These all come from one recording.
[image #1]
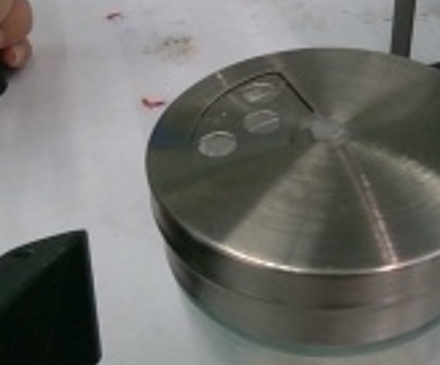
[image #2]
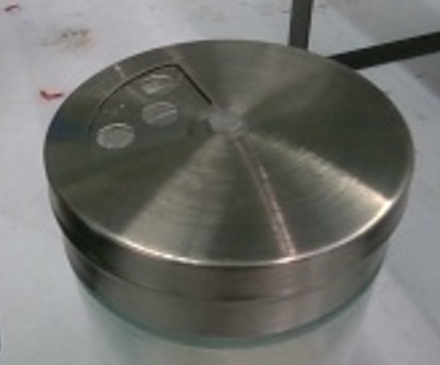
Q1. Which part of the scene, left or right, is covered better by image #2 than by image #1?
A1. right

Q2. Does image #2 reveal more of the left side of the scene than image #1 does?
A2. no

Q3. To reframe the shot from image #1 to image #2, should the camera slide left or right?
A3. right

